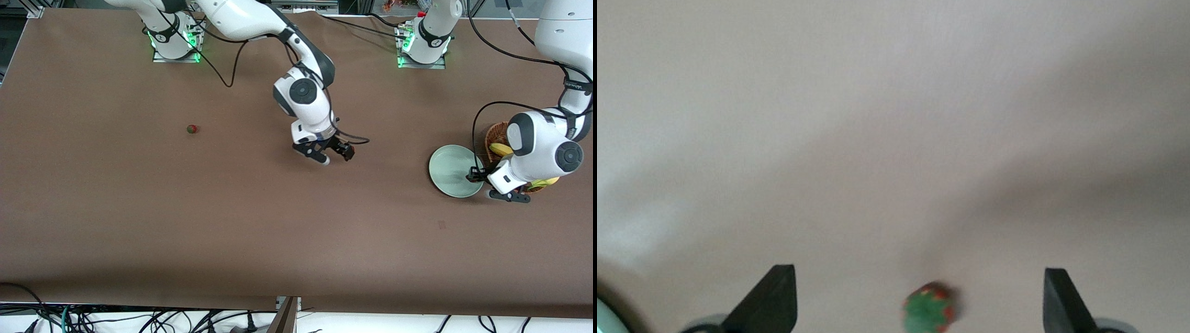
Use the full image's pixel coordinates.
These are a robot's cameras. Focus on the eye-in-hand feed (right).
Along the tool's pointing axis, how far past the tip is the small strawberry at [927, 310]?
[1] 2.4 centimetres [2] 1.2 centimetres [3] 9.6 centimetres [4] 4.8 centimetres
3
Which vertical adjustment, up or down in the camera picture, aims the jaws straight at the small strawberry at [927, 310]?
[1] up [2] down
2
